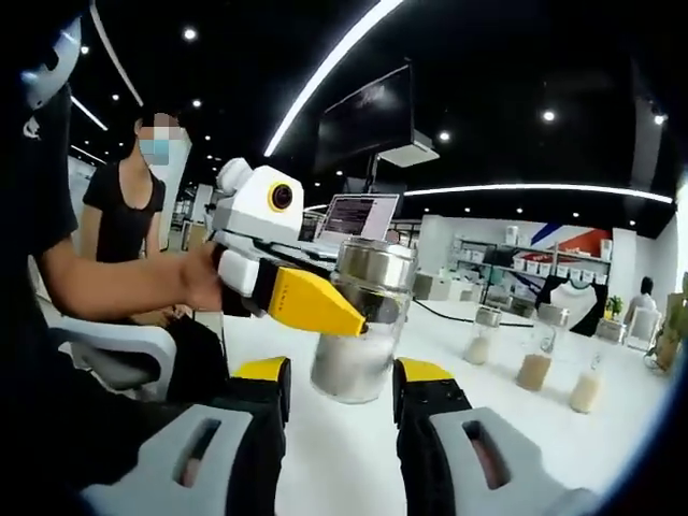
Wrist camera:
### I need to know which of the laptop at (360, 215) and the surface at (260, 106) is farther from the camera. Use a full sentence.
In this photo, of the laptop at (360, 215) and the surface at (260, 106), the more distant one is the surface at (260, 106).

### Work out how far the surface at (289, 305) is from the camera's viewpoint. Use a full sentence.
In this image, the depth of the surface at (289, 305) is roughly 0.10 meters.

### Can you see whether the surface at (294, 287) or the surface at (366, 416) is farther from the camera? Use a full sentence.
Of the surface at (294, 287) and the surface at (366, 416), the one with the larger depth is the surface at (366, 416).

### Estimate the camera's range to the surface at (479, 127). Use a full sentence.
By my estimate, the surface at (479, 127) is 2.35 meters from the camera.

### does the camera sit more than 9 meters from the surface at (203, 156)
no

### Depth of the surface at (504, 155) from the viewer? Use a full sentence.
The distance from the camera to the surface at (504, 155) is 2.68 meters.

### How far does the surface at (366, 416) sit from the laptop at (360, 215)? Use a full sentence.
Taking depth into account, the laptop at (360, 215) and the surface at (366, 416) are 0.76 meters apart.

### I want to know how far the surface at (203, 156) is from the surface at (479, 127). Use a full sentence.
The distance separating the surface at (203, 156) and the surface at (479, 127) is roughly 6.34 meters.

